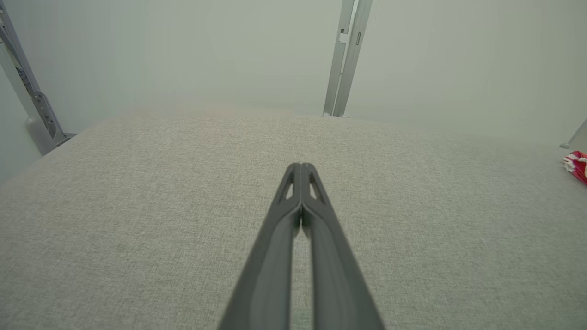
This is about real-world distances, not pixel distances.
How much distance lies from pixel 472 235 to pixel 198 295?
0.267 metres

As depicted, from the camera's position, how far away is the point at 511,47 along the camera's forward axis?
651mm

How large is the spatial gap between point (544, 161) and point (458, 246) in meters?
0.361

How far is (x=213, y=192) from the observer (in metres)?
0.246

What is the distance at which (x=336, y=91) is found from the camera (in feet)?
2.452

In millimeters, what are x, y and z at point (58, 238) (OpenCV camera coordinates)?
(-208, 66, 191)

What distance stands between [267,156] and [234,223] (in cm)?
11.1

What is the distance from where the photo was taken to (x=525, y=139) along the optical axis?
2.744ft

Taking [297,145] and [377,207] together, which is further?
[297,145]

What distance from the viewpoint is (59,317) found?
0.148 metres

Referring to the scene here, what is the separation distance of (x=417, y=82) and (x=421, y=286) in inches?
28.19

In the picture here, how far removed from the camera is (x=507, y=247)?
0.733 feet

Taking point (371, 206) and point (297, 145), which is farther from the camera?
point (297, 145)

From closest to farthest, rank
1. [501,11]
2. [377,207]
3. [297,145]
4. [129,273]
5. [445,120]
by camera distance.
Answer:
1. [129,273]
2. [377,207]
3. [297,145]
4. [501,11]
5. [445,120]

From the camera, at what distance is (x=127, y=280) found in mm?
172

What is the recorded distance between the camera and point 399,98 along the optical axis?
0.756 metres

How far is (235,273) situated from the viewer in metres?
0.183

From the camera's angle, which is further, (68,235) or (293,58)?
(293,58)

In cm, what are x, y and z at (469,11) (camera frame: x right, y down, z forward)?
(50.0, -43.7, 60.0)

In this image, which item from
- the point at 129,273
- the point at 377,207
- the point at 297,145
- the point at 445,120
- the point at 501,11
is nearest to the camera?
the point at 129,273

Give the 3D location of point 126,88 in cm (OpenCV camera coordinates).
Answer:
(-56.3, -25.7, 74.0)

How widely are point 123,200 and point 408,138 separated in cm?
42.5

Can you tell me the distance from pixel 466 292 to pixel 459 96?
2.546 ft
